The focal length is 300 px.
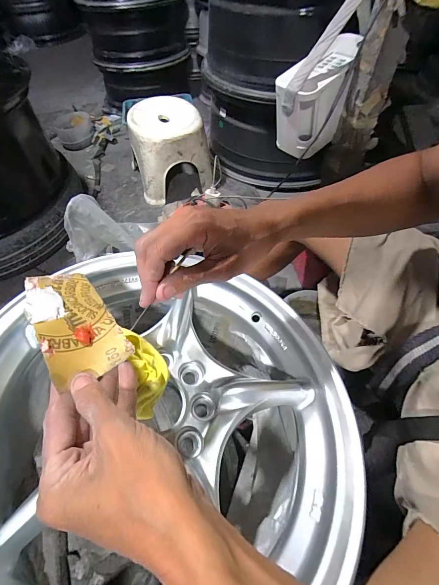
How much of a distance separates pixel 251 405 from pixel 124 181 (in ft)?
3.056

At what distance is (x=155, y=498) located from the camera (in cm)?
16.9

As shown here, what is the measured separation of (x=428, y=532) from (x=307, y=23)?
2.906 feet

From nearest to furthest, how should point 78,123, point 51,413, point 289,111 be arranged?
point 51,413 < point 289,111 < point 78,123

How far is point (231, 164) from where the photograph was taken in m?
1.013

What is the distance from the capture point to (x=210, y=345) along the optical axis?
21.70 inches

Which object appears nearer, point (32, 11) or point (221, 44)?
point (221, 44)

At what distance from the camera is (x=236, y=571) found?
6.68 inches

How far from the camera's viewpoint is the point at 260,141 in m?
0.904

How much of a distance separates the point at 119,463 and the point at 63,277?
0.183 meters

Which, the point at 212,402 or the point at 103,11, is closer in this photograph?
the point at 212,402

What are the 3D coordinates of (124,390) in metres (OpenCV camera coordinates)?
(-0.076, 0.074, 0.242)

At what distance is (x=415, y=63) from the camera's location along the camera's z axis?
3.651 ft

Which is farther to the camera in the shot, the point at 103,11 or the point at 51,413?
the point at 103,11

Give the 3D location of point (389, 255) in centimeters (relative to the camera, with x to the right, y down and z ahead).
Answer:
(26.3, -6.4, 50.1)

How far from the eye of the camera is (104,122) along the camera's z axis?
1143 millimetres

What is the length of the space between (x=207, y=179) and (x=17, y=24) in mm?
1649

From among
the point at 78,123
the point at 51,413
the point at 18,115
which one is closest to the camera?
the point at 51,413

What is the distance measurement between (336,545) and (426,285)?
0.332 meters

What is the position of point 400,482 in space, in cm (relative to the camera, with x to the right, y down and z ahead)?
(20.4, 21.3, 39.6)

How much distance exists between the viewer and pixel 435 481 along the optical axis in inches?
13.76

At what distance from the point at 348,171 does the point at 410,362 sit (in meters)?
0.497

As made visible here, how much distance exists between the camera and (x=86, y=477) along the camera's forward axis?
0.600 feet
